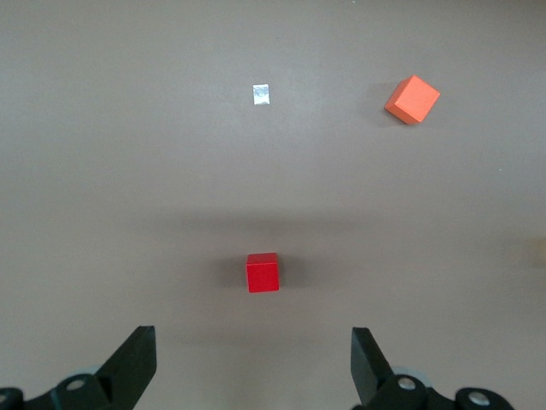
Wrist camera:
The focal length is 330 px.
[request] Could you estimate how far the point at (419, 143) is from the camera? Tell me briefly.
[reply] 534 millimetres from the camera.
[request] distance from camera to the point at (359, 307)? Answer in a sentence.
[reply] It's about 587 millimetres away.
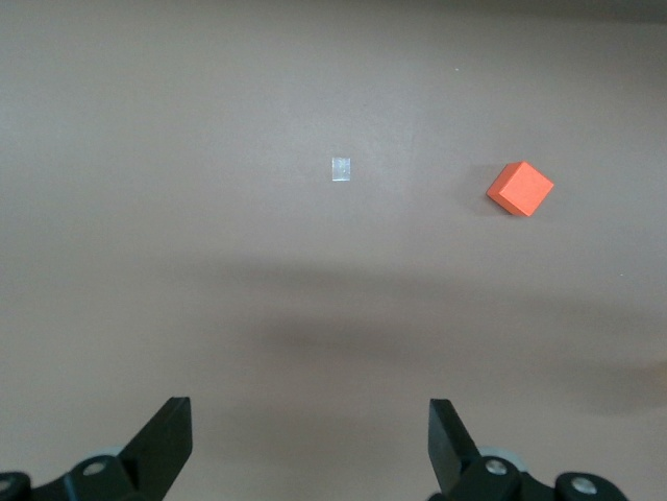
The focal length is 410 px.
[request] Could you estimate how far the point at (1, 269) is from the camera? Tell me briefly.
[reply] 560 millimetres from the camera.
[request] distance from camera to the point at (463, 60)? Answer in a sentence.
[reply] It's about 511 millimetres away.
